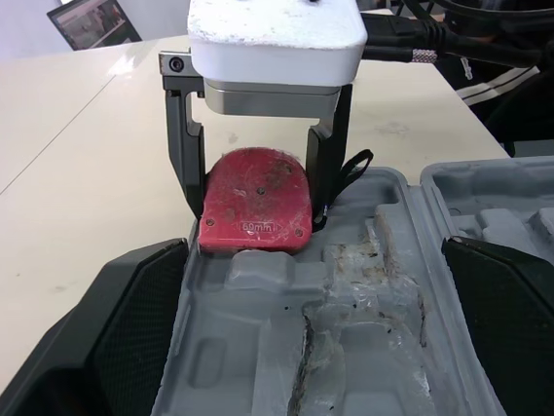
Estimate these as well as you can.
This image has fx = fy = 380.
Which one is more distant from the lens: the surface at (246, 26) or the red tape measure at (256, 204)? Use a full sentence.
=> When the surface at (246, 26) and the red tape measure at (256, 204) are compared by camera distance, the farther is the red tape measure at (256, 204).
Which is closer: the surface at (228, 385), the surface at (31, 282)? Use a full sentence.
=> Weighing the surface at (228, 385) against the surface at (31, 282) for camera distance, the nearer is the surface at (228, 385).
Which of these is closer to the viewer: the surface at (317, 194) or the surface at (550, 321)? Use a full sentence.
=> Of the surface at (317, 194) and the surface at (550, 321), the camera is closer to the surface at (550, 321).
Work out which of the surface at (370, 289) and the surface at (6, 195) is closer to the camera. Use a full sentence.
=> Between the surface at (370, 289) and the surface at (6, 195), the one that comes first in depth is the surface at (370, 289).
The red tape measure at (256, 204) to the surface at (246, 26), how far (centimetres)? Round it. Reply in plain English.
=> Straight-line distance, the red tape measure at (256, 204) to the surface at (246, 26): 11 centimeters.
